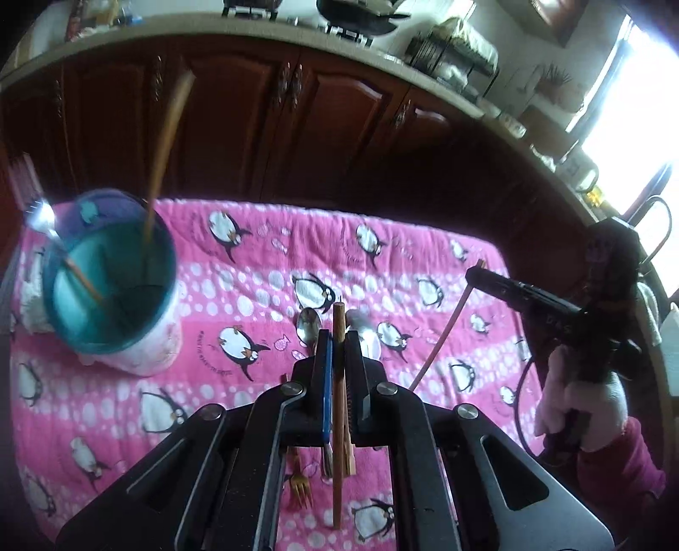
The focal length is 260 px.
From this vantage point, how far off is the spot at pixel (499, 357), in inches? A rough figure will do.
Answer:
15 in
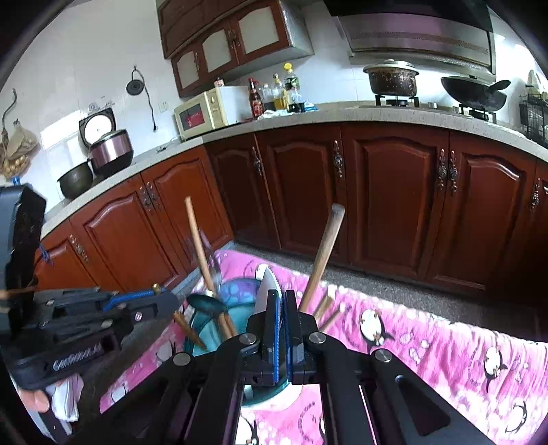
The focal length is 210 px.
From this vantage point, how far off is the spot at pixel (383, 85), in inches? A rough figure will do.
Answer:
24 in
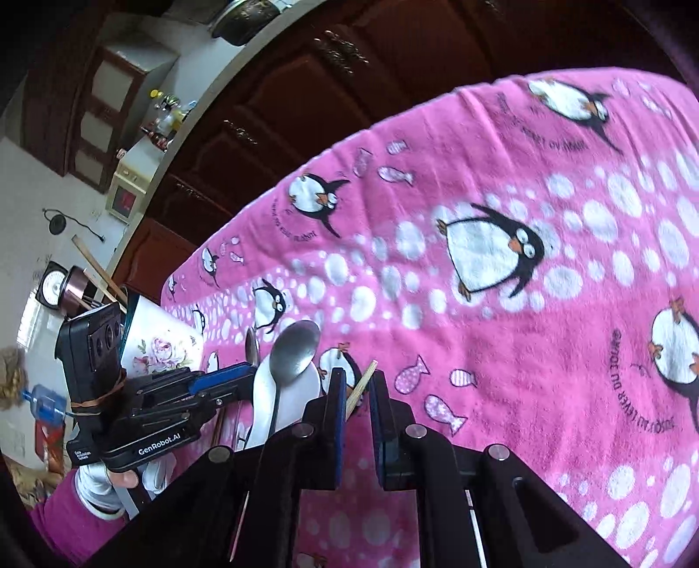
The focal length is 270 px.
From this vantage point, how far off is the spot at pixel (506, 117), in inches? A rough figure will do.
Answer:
4 in
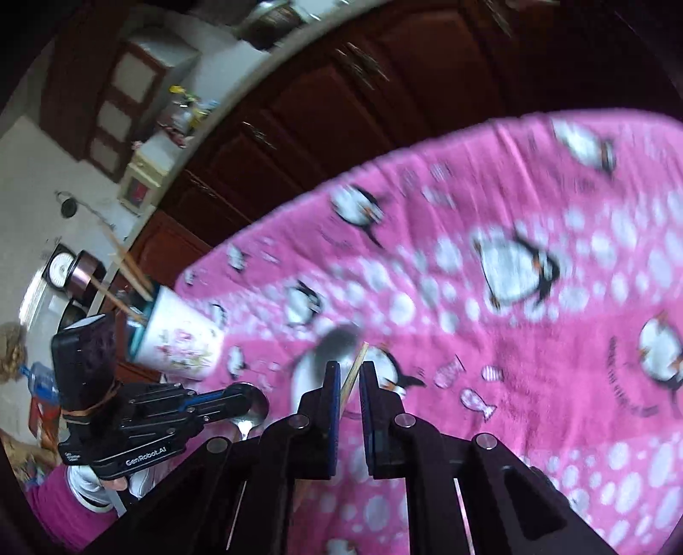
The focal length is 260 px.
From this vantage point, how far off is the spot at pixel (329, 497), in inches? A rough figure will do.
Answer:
6 in
